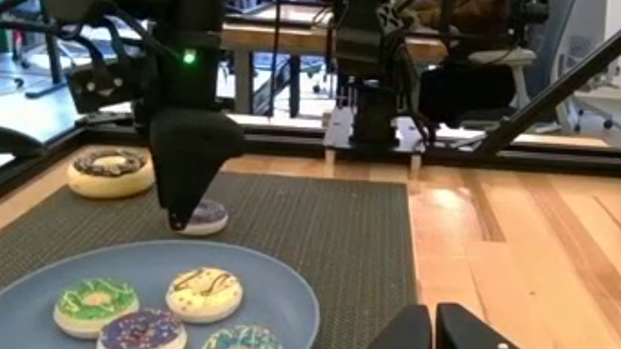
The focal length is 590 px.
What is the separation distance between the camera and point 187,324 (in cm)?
40.4

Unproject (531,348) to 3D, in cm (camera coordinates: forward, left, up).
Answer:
(39.7, -15.8, -12.4)

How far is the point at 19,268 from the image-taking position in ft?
1.65

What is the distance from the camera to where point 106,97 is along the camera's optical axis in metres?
0.46

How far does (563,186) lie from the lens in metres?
0.75

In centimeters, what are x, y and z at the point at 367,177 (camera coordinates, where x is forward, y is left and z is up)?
(75.5, -7.5, -0.4)

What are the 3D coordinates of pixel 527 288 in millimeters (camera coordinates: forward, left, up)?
(482, -187, -97)

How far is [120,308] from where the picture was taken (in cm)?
39.2

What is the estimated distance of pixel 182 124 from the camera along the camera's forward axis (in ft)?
1.46

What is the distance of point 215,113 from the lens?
0.47 metres

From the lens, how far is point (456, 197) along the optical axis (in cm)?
69.7

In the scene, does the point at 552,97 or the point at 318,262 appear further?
the point at 552,97

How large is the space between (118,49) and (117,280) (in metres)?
0.16

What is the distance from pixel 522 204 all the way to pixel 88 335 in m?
0.50

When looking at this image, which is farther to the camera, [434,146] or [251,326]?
[434,146]

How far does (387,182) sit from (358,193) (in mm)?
58

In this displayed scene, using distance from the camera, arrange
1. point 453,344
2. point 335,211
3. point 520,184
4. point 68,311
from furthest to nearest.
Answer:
point 520,184 → point 335,211 → point 68,311 → point 453,344

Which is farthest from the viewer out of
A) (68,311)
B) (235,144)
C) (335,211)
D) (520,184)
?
(520,184)

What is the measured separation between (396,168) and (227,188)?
0.764 feet

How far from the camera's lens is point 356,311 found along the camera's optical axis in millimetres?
445

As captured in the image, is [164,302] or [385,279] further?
[385,279]

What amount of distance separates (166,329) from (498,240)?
346 millimetres
